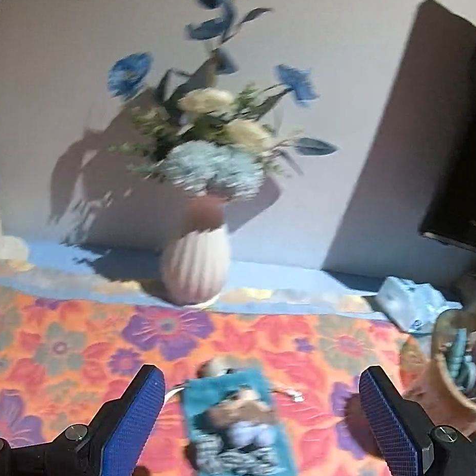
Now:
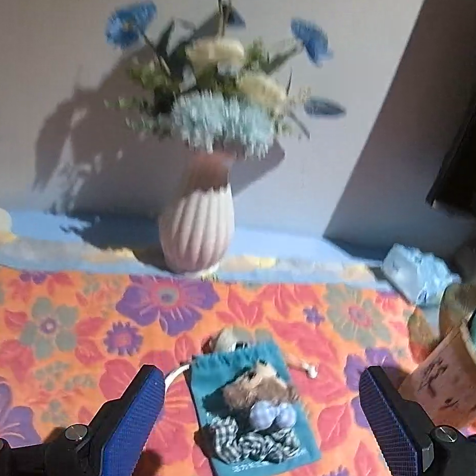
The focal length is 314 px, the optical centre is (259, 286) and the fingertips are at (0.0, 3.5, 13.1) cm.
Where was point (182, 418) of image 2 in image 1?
[173, 434]
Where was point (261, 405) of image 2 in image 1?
[242, 425]
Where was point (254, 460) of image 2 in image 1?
[235, 474]
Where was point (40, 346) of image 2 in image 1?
[51, 365]
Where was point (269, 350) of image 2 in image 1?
[255, 377]
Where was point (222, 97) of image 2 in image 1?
[213, 144]
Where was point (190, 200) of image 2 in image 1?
[187, 238]
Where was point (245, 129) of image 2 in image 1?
[234, 174]
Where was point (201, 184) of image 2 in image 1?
[197, 223]
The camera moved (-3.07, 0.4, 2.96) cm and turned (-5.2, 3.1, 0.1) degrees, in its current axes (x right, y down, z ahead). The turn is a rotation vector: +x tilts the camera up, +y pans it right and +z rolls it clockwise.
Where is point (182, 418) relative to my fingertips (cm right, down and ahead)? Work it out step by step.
Match in image 1: (173, 434)
Lens distortion: too large to triangulate
Depth: about 24.8 cm
Right of the camera: about -6.7 cm
Down from the camera: about 11.3 cm
Offset = (right, down, depth) - fingertips = (-6.7, 11.3, 24.8) - (0.0, 3.5, 13.1) = (-6.7, 7.8, 11.7) cm
Would closing now pinch that exact spot? no
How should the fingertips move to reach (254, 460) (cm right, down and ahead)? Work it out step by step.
Match in image 1: (235, 474)
Lens distortion: too large to triangulate
Depth: about 22.9 cm
Right of the camera: about -0.4 cm
Down from the camera: about 14.3 cm
Offset = (right, down, depth) - fingertips = (-0.4, 14.3, 22.9) - (0.0, 3.5, 13.1) = (-0.4, 10.8, 9.8) cm
Would closing now pinch that exact spot? no
